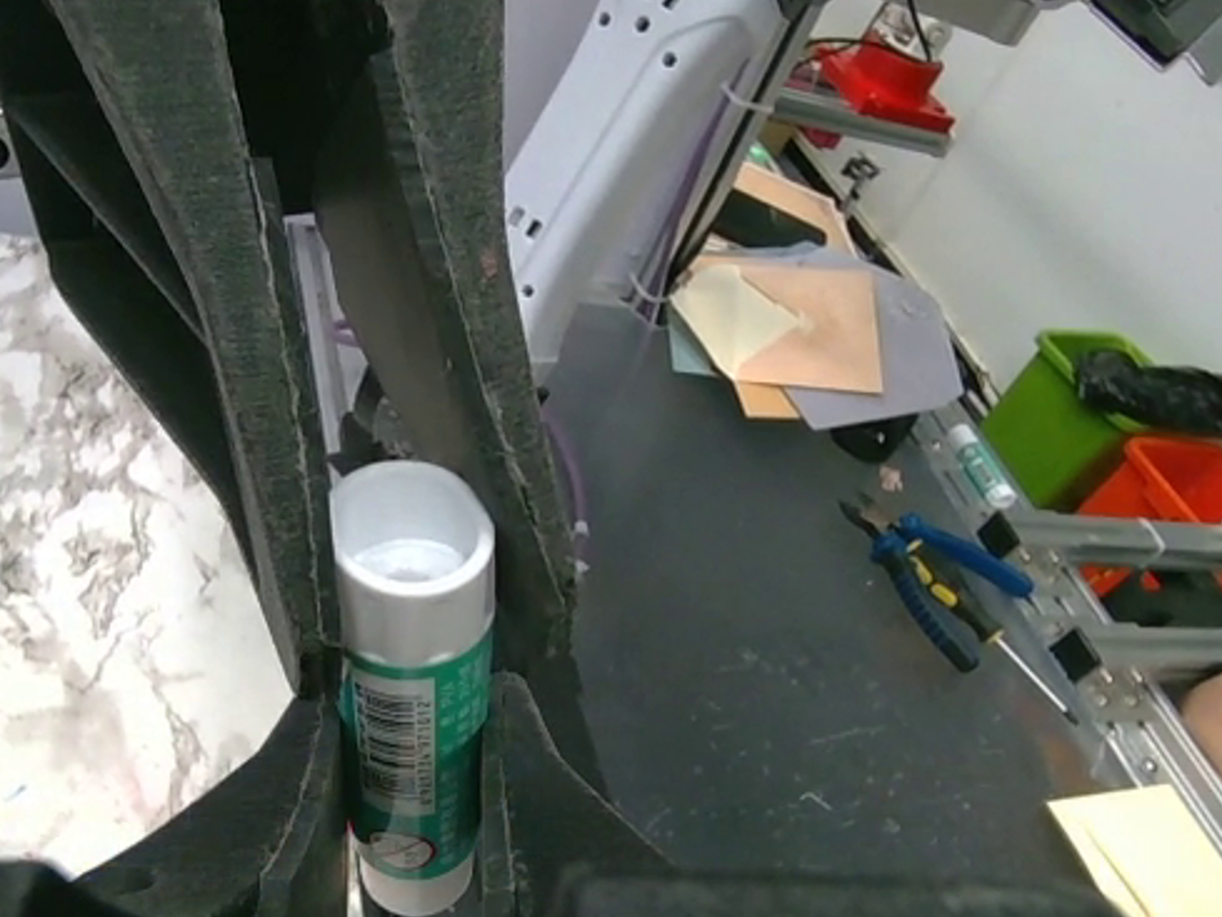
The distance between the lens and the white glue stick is 0.11 m.
